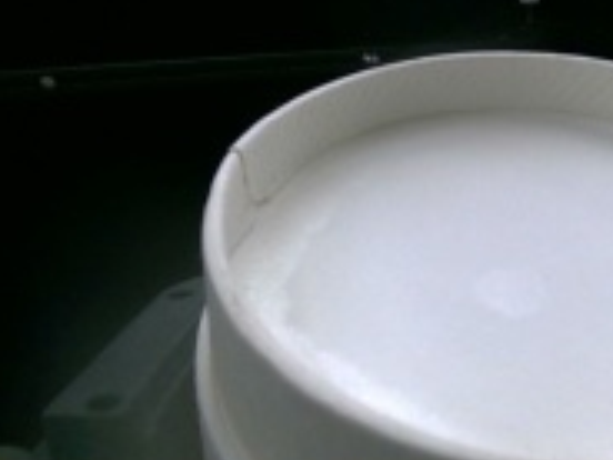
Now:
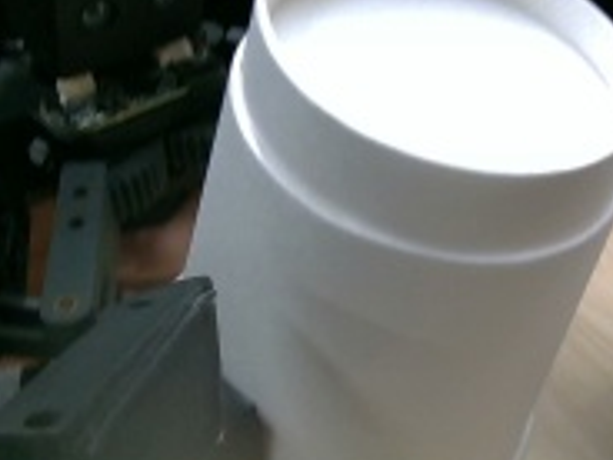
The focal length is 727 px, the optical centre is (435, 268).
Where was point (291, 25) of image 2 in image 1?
moved
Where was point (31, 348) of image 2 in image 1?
moved
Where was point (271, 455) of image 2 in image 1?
moved
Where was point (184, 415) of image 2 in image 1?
on the gripper
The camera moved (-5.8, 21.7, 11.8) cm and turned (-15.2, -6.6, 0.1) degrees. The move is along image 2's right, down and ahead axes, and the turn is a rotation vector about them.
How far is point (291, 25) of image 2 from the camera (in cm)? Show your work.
Same point in image 1: it moved, so can't triangulate
Depth ≈ 10.5 cm
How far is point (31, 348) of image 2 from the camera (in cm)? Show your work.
Same point in image 1: it moved, so can't triangulate
Depth ≈ 14.3 cm
